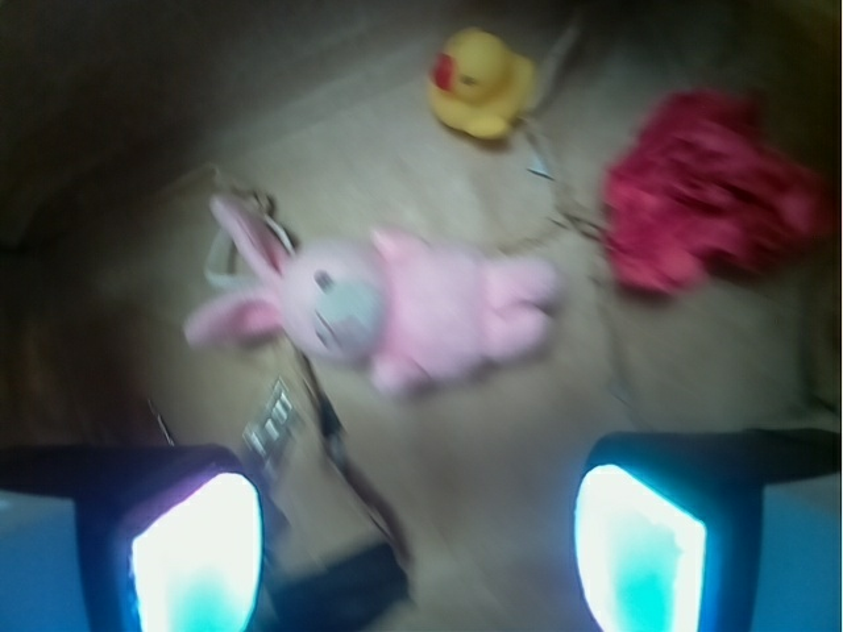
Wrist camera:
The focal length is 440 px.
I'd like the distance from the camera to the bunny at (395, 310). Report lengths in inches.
4.7 inches
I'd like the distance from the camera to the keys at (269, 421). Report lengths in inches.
5.8 inches
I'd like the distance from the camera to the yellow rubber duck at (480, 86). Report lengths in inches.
4.9 inches
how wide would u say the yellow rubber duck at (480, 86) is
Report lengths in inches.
1.3 inches
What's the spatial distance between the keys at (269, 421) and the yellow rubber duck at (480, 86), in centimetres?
12.6 centimetres
